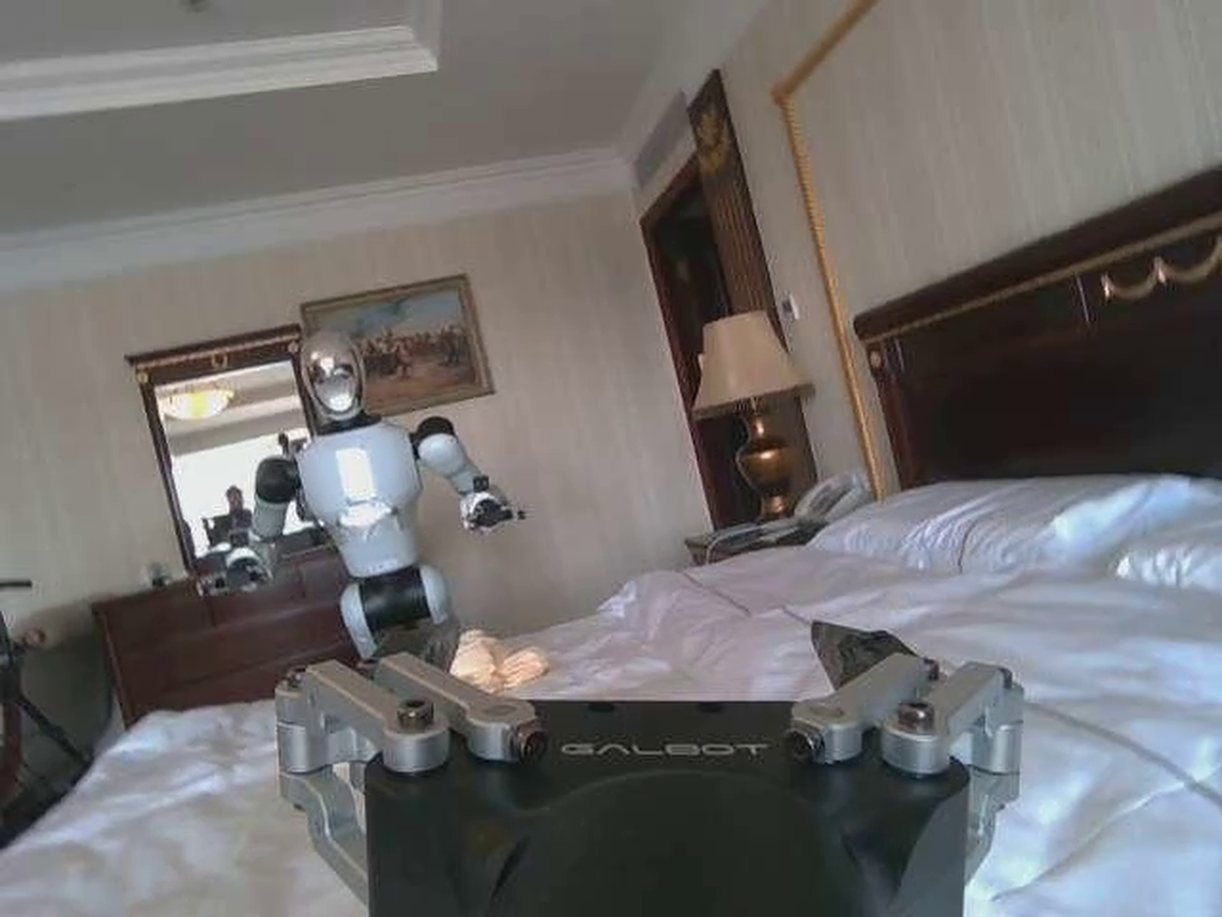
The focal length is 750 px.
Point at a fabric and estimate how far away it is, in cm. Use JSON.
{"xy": [1041, 524], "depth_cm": 132.3}
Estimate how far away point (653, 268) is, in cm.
389.0
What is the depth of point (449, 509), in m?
3.69
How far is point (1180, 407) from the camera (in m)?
1.37
